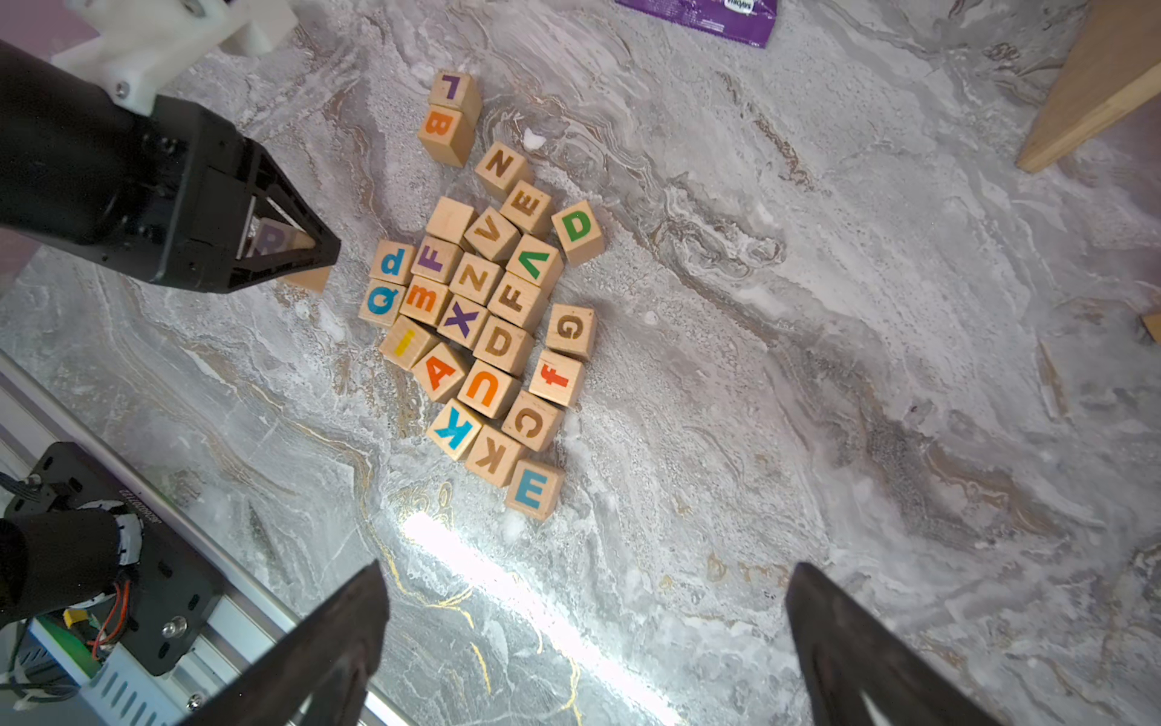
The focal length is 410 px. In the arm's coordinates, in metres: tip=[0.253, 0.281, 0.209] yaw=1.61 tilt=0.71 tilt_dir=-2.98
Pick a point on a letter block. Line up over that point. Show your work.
Letter block: pixel (538, 480)
Spot straight below the gripper: (611, 507)
Gap right in the picture ≈ -0.046 m
Gap up in the picture ≈ 0.017 m
Picture right, in the arm's axes = (cos(yaw), sin(yaw)) = (cos(1.61), sin(1.61)) = (-0.039, 0.999)
Picture up, in the arm's axes = (-sin(yaw), cos(yaw)) = (-0.999, -0.039)
Move = gap right × picture right + gap up × picture up = -0.046 × (-0.039, 0.999) + 0.017 × (-0.999, -0.039) = (-0.015, -0.047) m
Target = tip + move = (0.253, 0.281) + (-0.015, -0.047) = (0.238, 0.234) m
Distance to move = √((-0.015)² + (-0.047)²) = 0.049 m
Already lined up (within 0.02 m)? 0.049 ≥ 0.02, so no
